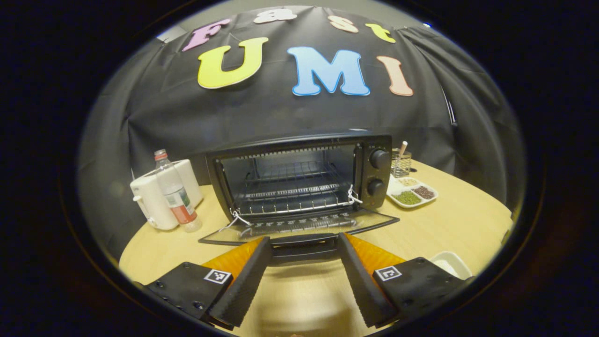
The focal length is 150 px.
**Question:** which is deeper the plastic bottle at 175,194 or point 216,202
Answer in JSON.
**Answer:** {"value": "point 216,202"}

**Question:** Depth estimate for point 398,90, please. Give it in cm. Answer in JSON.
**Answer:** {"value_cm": 54.6}

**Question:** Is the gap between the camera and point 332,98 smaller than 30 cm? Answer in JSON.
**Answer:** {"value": false}

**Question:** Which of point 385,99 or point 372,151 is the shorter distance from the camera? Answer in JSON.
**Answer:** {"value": "point 372,151"}

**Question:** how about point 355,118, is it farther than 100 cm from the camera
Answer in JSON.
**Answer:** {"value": false}

